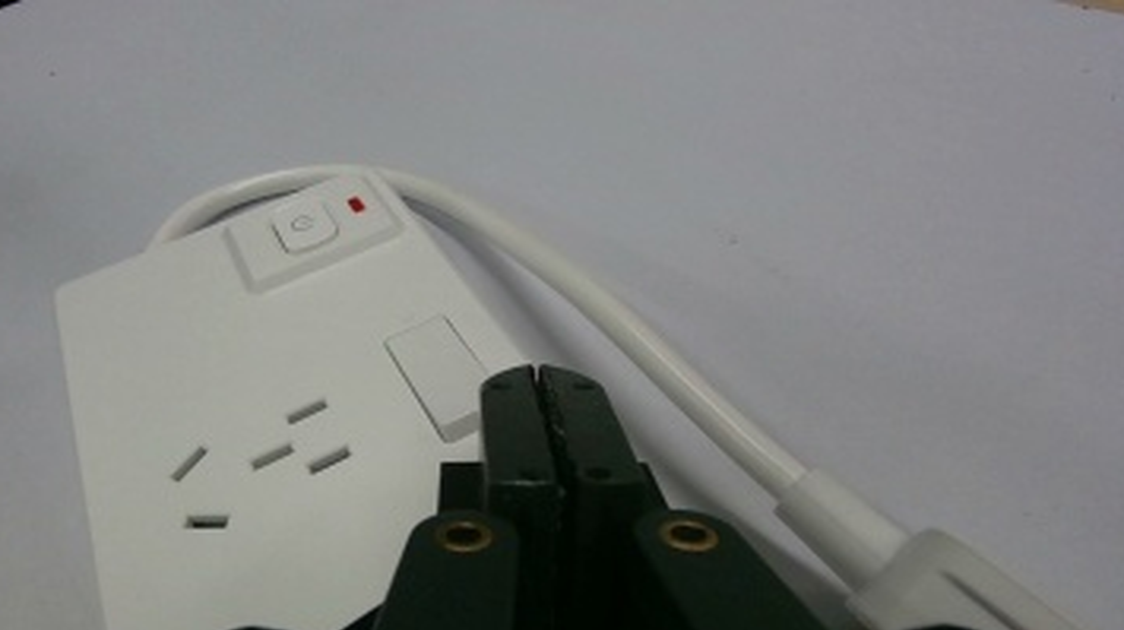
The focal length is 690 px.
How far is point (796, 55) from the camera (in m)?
0.238
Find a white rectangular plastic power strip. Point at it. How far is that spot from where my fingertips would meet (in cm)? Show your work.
Where the fingertips would meet: pixel (531, 419), depth: about 11.2 cm
White rectangular plastic power strip: pixel (283, 346), depth: about 14.1 cm
Ahead = object depth - fingertip depth = 14.1 - 11.2 = 2.9 cm
Right of the fingertips: about -4.8 cm
Down from the fingertips: about -1.3 cm
Distance = sqrt(ahead^2 + right^2 + down^2) = sqrt(2.9^2 + (-4.8)^2 + (-1.3)^2) = 5.8 cm
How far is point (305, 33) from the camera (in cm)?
29.1
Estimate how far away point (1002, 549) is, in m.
0.124
